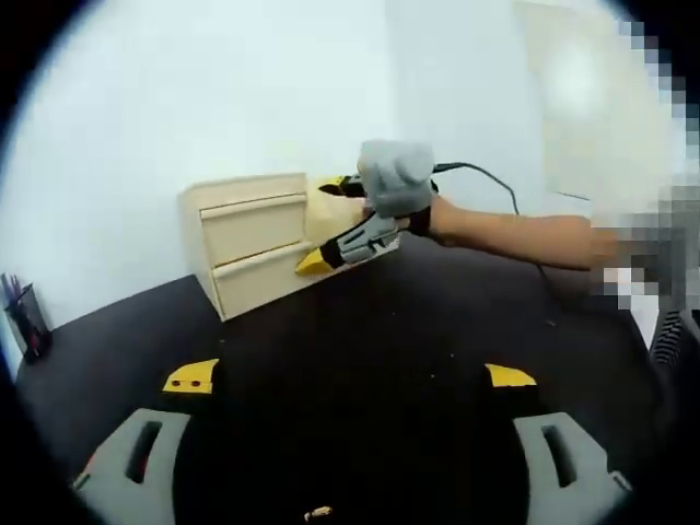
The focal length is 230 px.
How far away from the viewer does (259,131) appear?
38.3cm

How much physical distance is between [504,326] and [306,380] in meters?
0.197

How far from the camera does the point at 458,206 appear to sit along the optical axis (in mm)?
701

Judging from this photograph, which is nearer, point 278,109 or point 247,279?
point 247,279

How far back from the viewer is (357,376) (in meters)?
0.158

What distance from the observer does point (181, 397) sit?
0.208 ft

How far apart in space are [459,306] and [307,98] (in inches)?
20.89

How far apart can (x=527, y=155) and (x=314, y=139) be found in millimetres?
611

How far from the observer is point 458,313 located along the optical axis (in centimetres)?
23.1

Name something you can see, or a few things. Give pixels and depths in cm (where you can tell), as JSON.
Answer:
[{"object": "dark pen holder", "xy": [27, 317]}, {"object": "black table", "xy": [361, 328], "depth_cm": 21.6}]

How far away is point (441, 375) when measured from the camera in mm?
152

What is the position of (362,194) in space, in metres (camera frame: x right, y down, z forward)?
(0.011, -0.096, 0.312)

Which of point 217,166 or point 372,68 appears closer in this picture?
point 217,166

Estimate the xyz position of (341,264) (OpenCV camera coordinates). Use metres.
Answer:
(-0.014, 0.001, 0.260)

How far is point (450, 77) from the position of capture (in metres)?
0.535

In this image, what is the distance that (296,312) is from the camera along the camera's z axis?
0.246 meters

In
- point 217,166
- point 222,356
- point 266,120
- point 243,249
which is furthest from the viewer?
point 266,120

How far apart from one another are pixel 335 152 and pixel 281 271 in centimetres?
41.0
